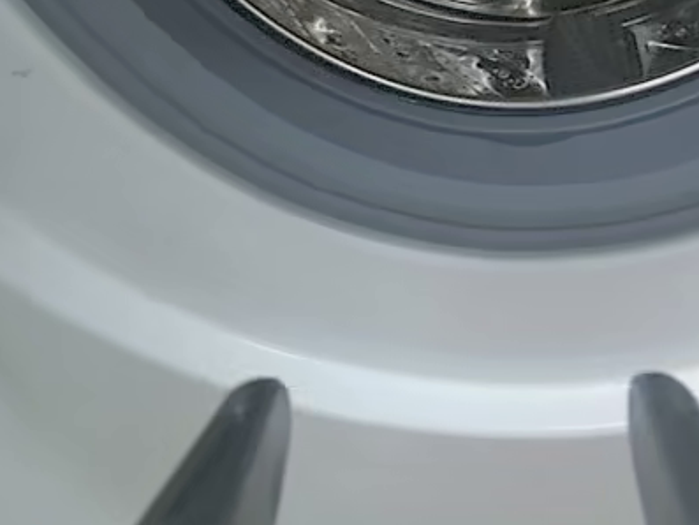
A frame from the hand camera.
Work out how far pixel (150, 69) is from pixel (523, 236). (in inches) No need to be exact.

Just about 5 in.

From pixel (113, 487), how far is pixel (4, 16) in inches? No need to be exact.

My estimate is 8 in.

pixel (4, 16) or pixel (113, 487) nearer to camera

Pixel (4, 16), it seems.

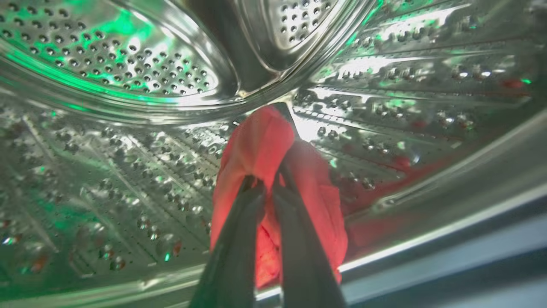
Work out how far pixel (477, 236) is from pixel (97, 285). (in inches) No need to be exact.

Just about 9 in.

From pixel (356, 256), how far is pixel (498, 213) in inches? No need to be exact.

My estimate is 3 in.

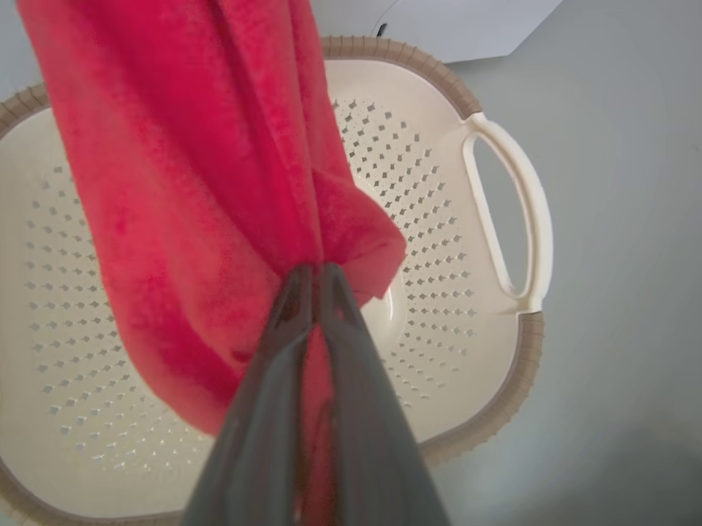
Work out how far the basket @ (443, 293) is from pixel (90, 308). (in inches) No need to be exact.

Just about 10 in.

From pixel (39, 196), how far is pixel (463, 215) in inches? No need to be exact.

My estimate is 11 in.

